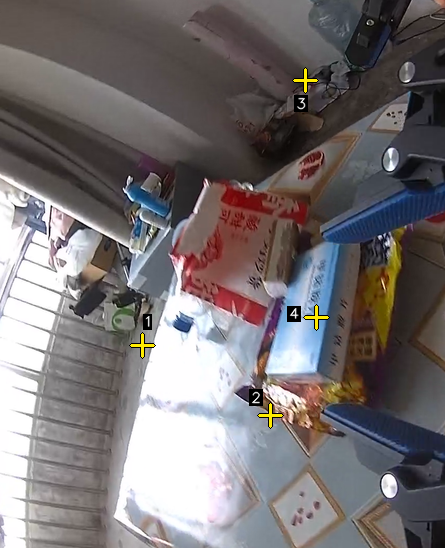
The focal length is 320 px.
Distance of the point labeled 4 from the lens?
Along the camera's viewing axis, the point labeled 4 is 25.6 centimeters out.

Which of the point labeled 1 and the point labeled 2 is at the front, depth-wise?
Of the point labeled 1 and the point labeled 2, the lower depth value goes to the point labeled 2.

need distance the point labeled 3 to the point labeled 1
A straight line from the point labeled 3 to the point labeled 1 would be 194.9 centimeters long.

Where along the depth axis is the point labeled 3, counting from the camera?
Measured from the camera, the point labeled 3 is 159.2 centimeters away.

